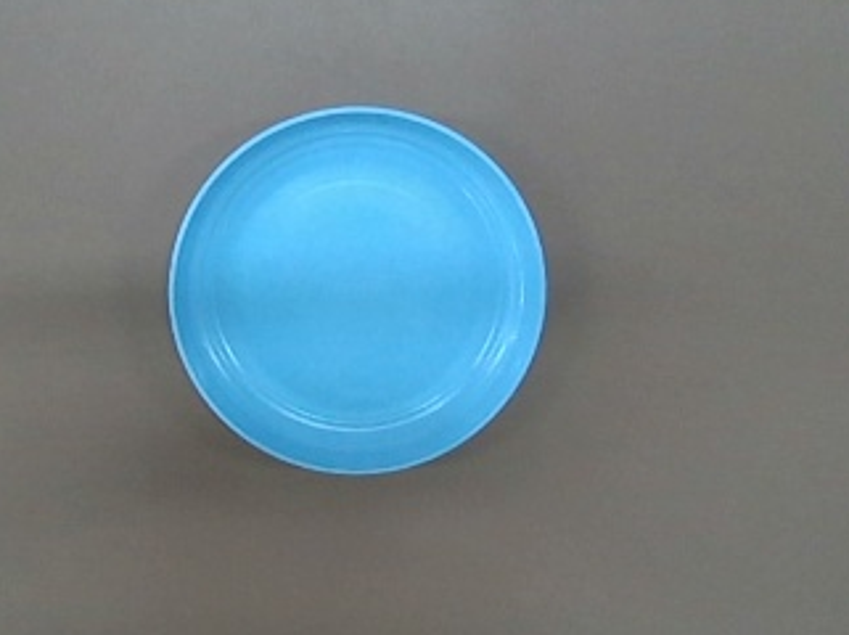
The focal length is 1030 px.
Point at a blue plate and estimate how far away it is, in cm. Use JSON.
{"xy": [355, 263], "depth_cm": 55.4}
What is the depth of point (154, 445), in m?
0.581
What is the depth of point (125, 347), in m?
0.569
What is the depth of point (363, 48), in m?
0.533
